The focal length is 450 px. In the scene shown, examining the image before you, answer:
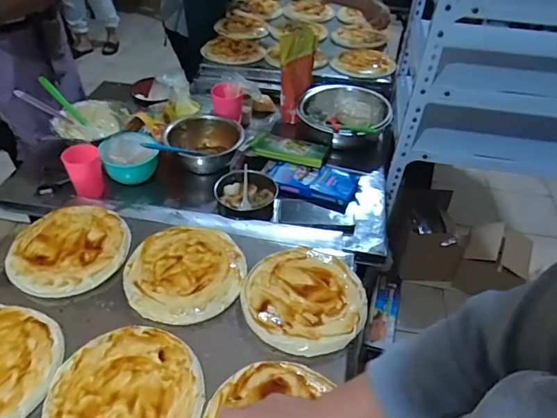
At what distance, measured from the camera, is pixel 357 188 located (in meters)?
1.08

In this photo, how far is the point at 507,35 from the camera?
1.07 m

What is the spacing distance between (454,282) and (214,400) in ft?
4.57

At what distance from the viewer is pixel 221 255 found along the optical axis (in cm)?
79.6

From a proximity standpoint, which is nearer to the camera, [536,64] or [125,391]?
[125,391]

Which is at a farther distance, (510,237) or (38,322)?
(510,237)

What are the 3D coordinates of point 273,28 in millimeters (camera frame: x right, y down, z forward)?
(-19, -675, 1675)

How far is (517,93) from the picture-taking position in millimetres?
1041

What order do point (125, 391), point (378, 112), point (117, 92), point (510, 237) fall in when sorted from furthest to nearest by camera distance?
point (510, 237), point (117, 92), point (378, 112), point (125, 391)

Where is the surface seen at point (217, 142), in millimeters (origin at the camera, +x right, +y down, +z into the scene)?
(-163, -178, 1205)

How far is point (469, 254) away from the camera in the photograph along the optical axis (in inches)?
65.77

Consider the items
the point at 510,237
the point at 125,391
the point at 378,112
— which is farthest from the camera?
the point at 510,237

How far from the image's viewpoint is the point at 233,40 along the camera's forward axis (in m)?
1.54

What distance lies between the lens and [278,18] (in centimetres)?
176.8

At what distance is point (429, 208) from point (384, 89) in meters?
0.62

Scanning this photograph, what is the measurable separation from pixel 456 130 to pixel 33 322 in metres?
1.01

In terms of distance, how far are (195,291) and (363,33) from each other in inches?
47.38

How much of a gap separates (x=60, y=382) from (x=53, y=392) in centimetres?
1.5

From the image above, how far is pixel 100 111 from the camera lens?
119.4 cm

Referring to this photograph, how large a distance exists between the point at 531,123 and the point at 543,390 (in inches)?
44.79

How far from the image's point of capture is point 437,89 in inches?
38.06

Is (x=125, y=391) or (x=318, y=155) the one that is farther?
(x=318, y=155)

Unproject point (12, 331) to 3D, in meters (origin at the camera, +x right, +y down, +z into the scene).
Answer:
(-0.398, 0.184, 0.672)
